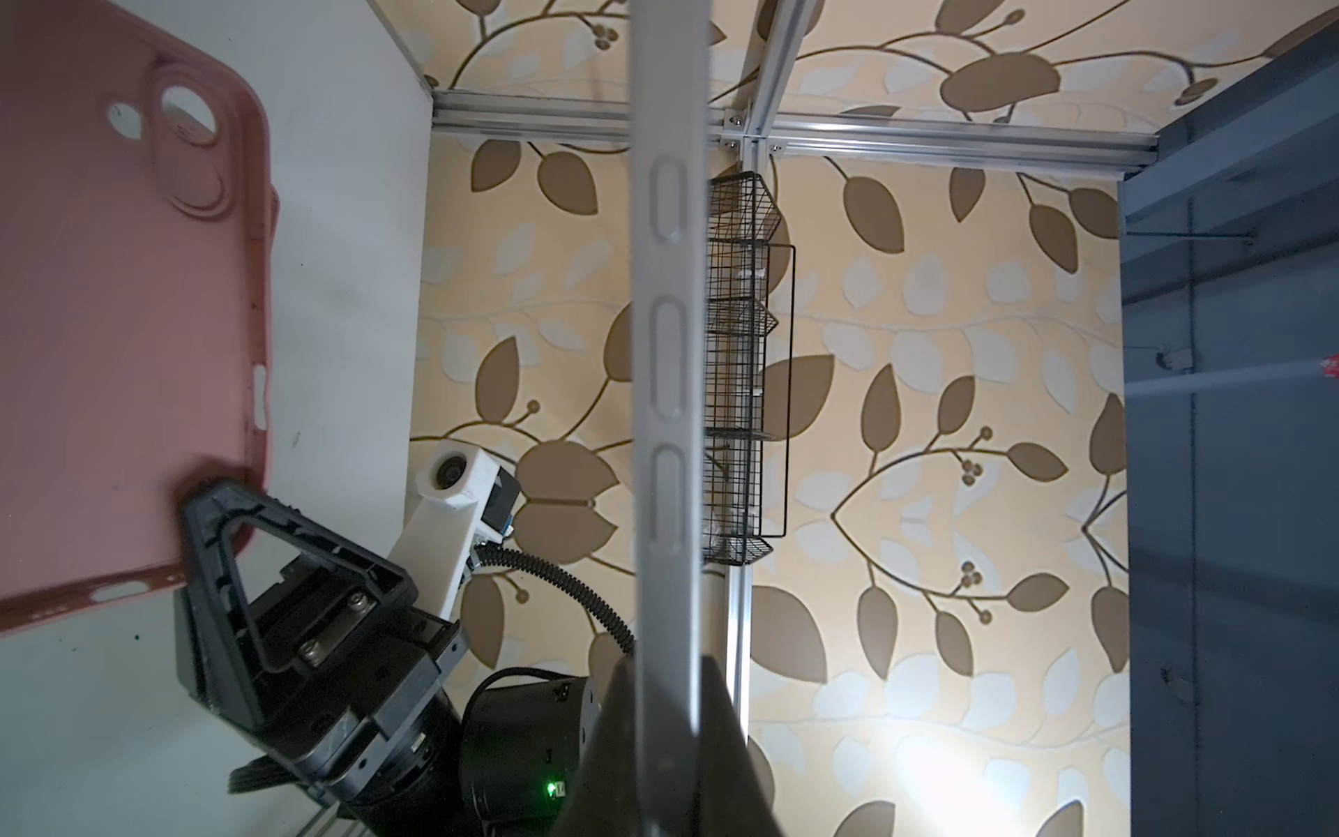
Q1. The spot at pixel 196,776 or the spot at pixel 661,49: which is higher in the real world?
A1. the spot at pixel 661,49

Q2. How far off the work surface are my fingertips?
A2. 298 mm

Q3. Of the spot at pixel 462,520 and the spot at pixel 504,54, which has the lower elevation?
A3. the spot at pixel 504,54

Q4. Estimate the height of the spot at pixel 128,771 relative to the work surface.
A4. 0 mm

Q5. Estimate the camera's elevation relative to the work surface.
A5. 297 mm

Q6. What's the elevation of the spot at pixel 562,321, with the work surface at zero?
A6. 152 mm

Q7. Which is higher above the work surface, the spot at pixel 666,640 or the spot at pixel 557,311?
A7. the spot at pixel 666,640

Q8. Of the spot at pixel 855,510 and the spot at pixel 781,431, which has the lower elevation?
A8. the spot at pixel 781,431

